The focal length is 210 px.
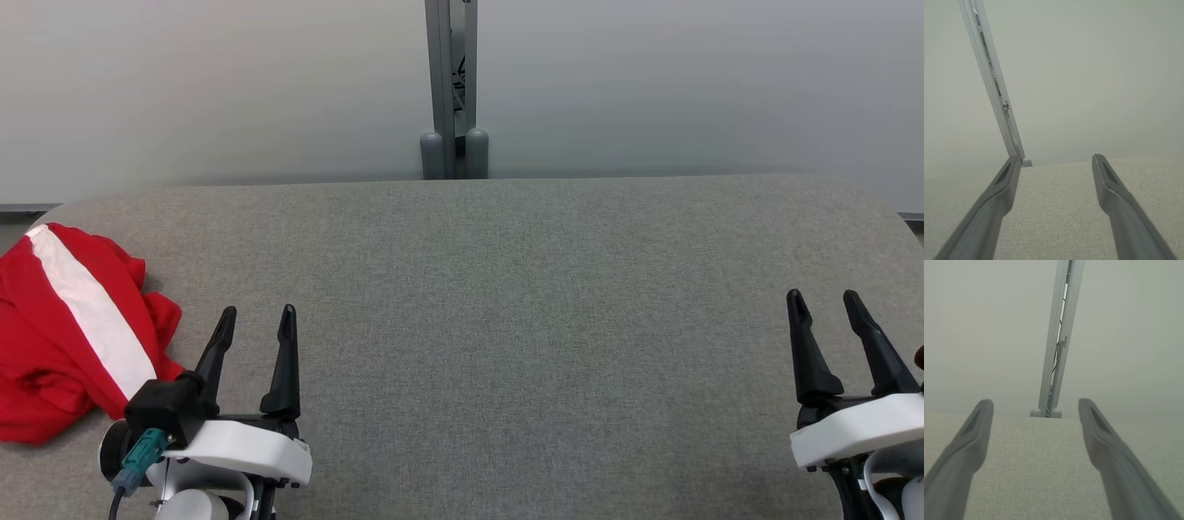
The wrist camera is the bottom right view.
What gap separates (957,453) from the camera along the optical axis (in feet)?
0.24

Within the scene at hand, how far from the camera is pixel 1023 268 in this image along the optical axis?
58.2cm

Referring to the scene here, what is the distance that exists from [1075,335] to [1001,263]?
29.6cm

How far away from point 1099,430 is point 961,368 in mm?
665

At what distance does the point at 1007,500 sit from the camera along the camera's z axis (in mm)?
260

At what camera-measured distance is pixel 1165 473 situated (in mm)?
352

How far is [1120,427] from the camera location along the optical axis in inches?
19.30

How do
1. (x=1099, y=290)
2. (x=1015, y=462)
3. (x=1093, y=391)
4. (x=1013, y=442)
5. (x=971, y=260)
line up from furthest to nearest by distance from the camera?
1. (x=1093, y=391)
2. (x=1099, y=290)
3. (x=971, y=260)
4. (x=1013, y=442)
5. (x=1015, y=462)

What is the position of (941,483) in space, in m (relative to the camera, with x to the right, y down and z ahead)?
(-0.034, 0.028, 0.062)

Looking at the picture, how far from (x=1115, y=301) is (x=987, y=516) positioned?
0.65m

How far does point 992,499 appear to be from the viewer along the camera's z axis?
0.845ft

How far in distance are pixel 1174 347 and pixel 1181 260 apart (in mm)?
263

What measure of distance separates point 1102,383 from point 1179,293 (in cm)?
36.2

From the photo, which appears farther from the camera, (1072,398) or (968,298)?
(1072,398)

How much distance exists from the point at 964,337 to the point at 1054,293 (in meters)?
0.30

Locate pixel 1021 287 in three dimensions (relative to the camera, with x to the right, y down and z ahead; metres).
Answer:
(-0.091, -0.292, 0.600)

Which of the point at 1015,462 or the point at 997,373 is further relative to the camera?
the point at 997,373

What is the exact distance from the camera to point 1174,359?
2.519 feet

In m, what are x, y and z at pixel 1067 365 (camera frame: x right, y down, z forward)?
(0.045, -0.080, 0.729)

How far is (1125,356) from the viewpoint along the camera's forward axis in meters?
0.74

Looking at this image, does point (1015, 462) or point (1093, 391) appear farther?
point (1093, 391)

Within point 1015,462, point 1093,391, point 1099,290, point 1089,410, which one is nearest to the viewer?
point 1089,410

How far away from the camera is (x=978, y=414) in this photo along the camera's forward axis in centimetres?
9.0
